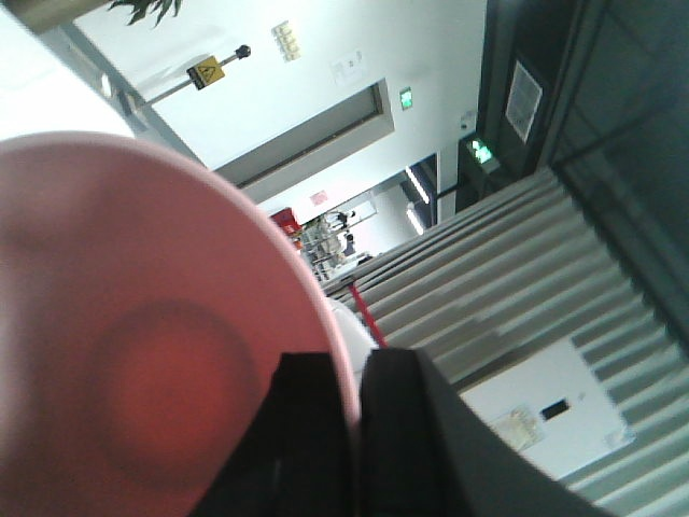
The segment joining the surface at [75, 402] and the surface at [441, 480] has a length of 128 mm.
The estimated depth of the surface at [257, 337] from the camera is 155 mm.
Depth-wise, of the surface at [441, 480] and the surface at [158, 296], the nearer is the surface at [441, 480].
